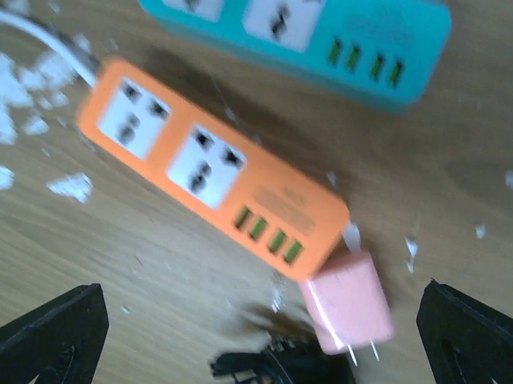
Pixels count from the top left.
Which side of the pink plug is its near side to the gripper, right or left, as the camera sees it?
Left
To measure how far the pink plug is from the gripper, holding the tape's zero end at the gripper, which way would the tape run as seen from the camera, left or right?
Right
If the teal power strip at column 364, row 39 were spun around to face directly toward the orange power strip at column 267, row 206, which side of the picture would it be facing, right or left?
Left
If your eyes travel down the frame, which of the pink plug or the teal power strip at column 364, row 39 is the final one they meet?
The pink plug
